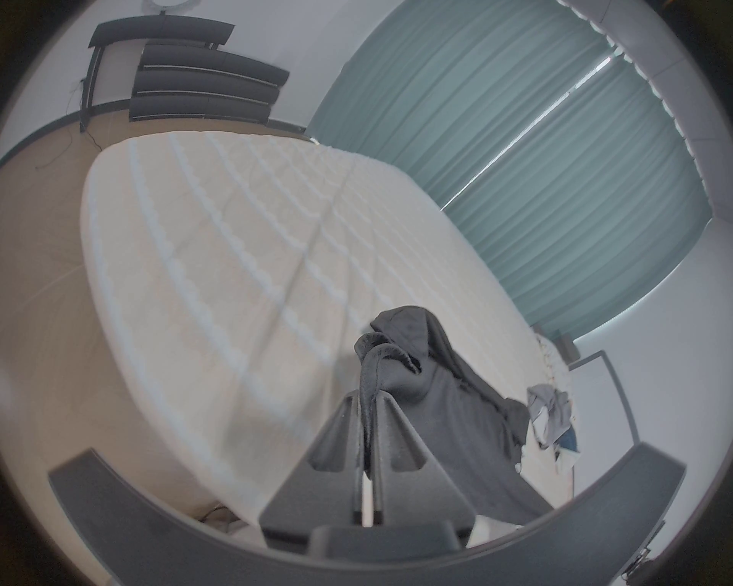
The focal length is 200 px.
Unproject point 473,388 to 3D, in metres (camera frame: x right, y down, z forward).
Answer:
(0.202, 0.180, 0.320)

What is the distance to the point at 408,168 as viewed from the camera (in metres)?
1.461

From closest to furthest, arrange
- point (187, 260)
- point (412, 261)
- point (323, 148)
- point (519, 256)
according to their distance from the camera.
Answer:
point (187, 260) → point (412, 261) → point (323, 148) → point (519, 256)

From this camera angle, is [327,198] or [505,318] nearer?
[327,198]

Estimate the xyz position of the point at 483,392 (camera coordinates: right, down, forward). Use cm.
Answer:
(23.0, 19.5, 32.7)

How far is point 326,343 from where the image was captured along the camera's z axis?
0.220 m

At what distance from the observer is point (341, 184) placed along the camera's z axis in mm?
464

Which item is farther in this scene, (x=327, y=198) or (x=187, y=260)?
(x=327, y=198)

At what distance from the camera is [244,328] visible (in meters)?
0.171

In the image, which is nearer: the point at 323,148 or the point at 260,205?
the point at 260,205

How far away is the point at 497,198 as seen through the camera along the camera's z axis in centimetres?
122.8

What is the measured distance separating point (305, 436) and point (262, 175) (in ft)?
1.307

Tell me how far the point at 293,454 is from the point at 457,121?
6.180 feet

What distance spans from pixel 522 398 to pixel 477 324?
0.311 metres

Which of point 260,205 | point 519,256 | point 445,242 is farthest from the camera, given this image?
point 519,256

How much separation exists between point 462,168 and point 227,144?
1.549 m

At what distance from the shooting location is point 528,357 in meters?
0.763

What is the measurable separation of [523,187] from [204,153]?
68.49 inches

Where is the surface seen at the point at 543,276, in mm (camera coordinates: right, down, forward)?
(1421, -135, 1255)

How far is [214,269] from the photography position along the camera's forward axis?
178 mm

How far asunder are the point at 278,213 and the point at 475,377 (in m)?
0.446

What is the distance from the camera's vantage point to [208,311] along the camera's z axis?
0.156 meters

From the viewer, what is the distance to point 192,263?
6.44 inches
